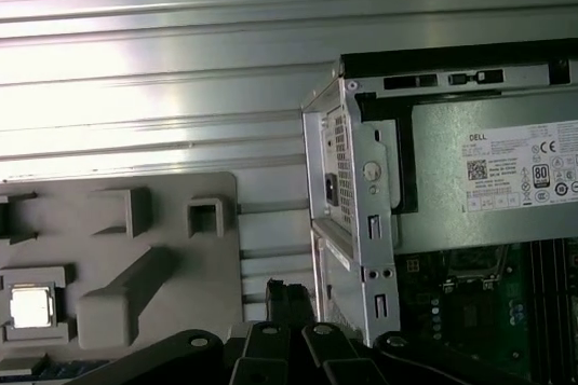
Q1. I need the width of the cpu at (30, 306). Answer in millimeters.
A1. ~35 millimeters.

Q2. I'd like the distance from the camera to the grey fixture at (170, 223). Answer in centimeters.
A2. ~36.7 centimeters.

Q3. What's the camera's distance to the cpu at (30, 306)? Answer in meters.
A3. ~0.350 meters.

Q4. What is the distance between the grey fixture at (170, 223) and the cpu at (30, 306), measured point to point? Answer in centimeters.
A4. ~13.2 centimeters.

